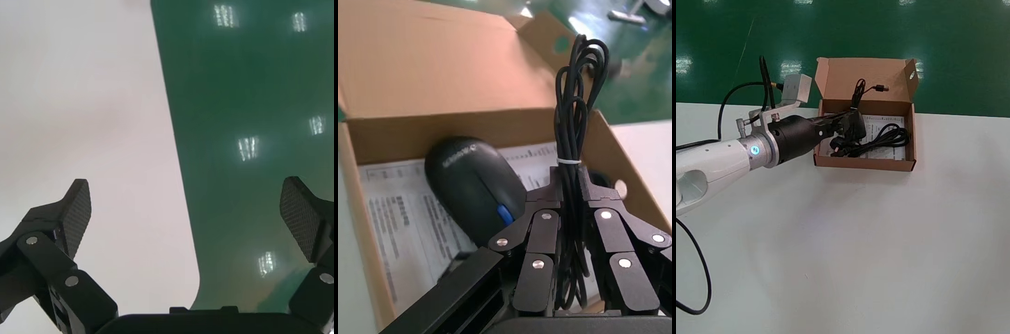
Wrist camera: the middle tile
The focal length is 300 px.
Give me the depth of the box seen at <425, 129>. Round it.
26 cm
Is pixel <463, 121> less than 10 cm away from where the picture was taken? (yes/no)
no
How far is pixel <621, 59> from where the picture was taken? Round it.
211 cm
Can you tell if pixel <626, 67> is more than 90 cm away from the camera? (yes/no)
yes
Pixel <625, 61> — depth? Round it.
213 cm
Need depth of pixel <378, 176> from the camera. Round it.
27 cm
